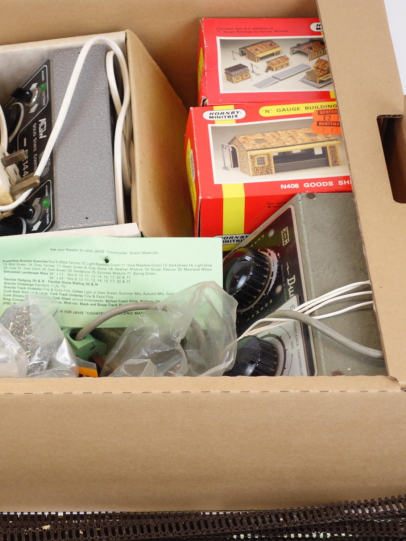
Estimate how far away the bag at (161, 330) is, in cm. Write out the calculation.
Edges: (105, 356), (235, 356)
Physical span ≈ 8.5 cm
Span in the image = 235 - 105 = 130 px
Focal length ≈ 1760 px
Depth = focal length · physical span / span in the image = 1760 · 8.5 / 130 = 115.1 cm
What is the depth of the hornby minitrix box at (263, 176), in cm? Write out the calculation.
Edges: (188, 182), (348, 161)
Physical span ≈ 11.4 cm
Span in the image = √((348 - 188)² + (182 - 161)²) = 161 px
Depth = focal length · physical span / span in the image = 1760 · 11.4 / 161 = 124.6 cm
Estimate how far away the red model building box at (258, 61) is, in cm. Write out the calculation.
Edges: (198, 62), (329, 61)
Physical span ≈ 10.0 cm
Span in the image = √((329 - 198)² + (62 - 61)²) = 131 px
Depth = focal length · physical span / span in the image = 1760 · 10.0 / 131 = 134.4 cm
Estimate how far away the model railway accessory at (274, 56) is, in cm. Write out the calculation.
Edges: (197, 74), (332, 73)
Physical span ≈ 10.3 cm
Span in the image = √((332 - 197)² + (74 - 73)²) = 135 px
Depth = focal length · physical span / span in the image = 1760 · 10.3 / 135 = 134.3 cm
